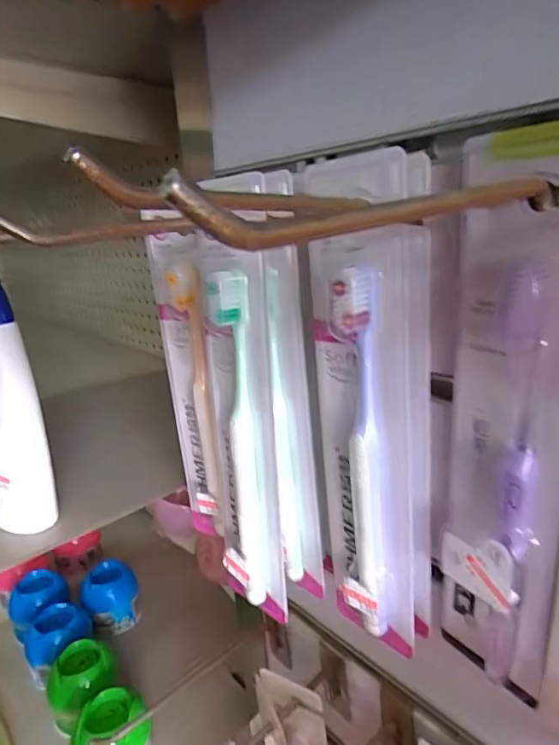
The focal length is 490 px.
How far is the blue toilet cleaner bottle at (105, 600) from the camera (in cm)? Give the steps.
Opposite edges: (113, 558), (113, 633)
Real size ≈ 9.2 cm
Size in pixels = 633 − 558 = 75 px
Distance = focal length × real size ÷ size in pixels = 490 × 9.2 ÷ 75 = 60.1 cm
